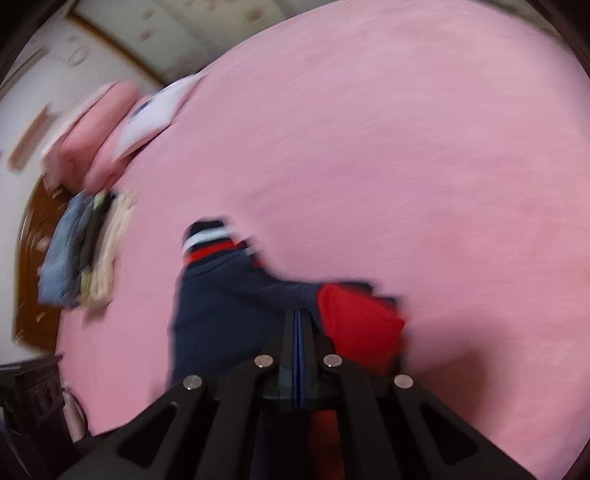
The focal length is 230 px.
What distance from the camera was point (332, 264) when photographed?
0.468ft

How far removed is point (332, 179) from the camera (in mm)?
169

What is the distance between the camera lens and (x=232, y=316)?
0.14 m

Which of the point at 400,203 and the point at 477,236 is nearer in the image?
the point at 477,236

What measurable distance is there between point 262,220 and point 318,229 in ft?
0.18

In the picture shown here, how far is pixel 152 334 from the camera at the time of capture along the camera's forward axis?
0.22 m

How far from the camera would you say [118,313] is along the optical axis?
30.5cm

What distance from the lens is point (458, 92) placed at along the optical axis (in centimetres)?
13.4

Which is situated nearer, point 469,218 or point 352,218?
point 469,218

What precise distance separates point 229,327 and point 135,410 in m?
0.26

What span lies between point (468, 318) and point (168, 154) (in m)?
0.58

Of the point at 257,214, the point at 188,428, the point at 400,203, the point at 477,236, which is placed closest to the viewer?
the point at 188,428

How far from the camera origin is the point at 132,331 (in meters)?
0.25

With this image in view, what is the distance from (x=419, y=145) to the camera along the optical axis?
0.14 metres

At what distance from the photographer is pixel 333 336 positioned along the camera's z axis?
0.347 feet

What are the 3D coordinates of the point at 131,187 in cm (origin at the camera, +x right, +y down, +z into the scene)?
(-50.8, -17.3, 56.6)

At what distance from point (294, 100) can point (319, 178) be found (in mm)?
149

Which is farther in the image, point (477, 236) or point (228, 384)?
point (477, 236)

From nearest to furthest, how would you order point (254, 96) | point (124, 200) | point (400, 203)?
point (400, 203), point (254, 96), point (124, 200)

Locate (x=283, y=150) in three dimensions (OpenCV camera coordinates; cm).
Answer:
(-1.2, -8.9, 21.4)

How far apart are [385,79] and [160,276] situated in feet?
1.14

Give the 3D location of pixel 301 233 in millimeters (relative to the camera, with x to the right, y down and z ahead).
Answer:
(5, -5, 164)

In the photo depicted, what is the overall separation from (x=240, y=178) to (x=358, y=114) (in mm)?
135
